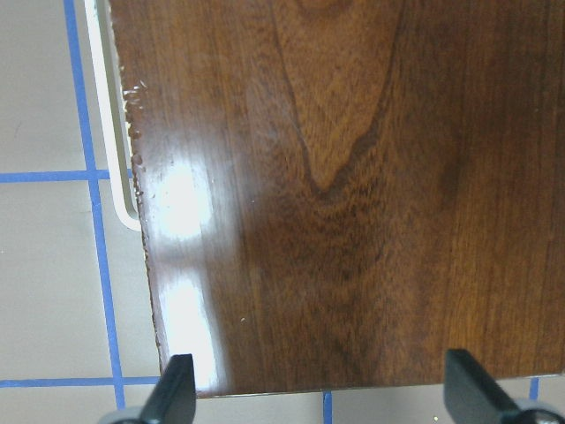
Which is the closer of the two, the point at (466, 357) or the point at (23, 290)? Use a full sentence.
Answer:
Between the point at (466, 357) and the point at (23, 290), the lens is nearest to the point at (466, 357).
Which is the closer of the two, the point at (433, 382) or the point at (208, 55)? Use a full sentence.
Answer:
Between the point at (433, 382) and the point at (208, 55), the lens is nearest to the point at (208, 55).
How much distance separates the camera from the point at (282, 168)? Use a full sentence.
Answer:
Along the camera's viewing axis, the point at (282, 168) is 21.5 centimeters out.
